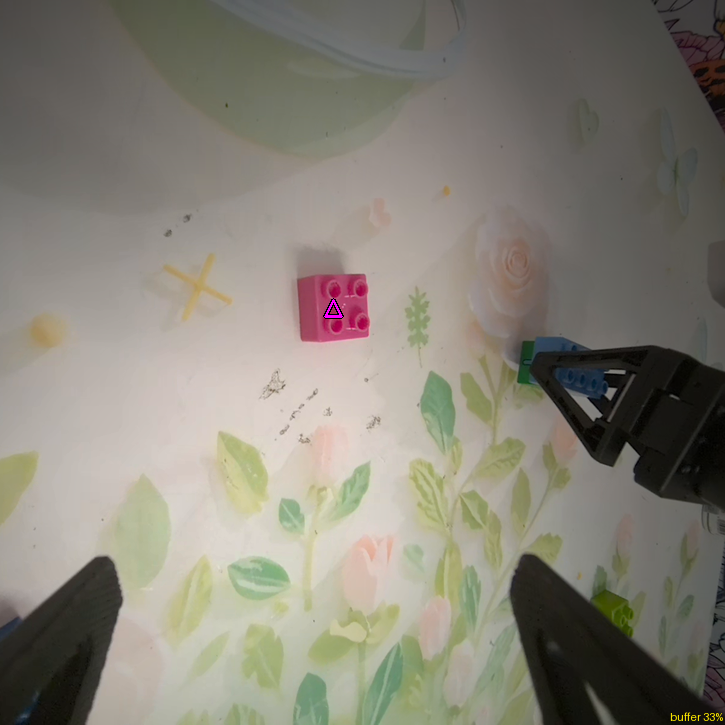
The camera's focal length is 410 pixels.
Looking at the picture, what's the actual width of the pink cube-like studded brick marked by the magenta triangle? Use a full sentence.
Width-wise, the pink cube-like studded brick marked by the magenta triangle comes in at 3.6 centimeters.
